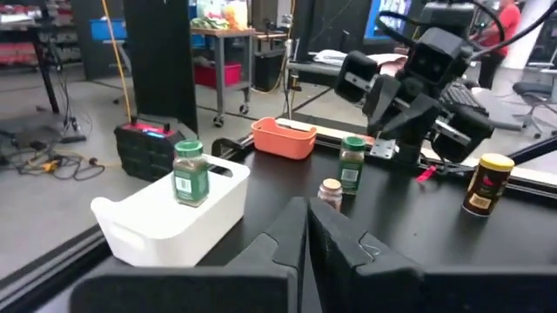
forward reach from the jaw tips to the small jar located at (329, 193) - 32.3 cm
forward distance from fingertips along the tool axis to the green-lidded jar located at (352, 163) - 39.6 cm
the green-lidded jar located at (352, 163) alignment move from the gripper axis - 12.1 cm right, then 13.1 cm down
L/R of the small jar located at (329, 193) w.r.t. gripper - right
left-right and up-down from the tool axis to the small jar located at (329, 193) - 6.9 cm right, then 15.7 cm down
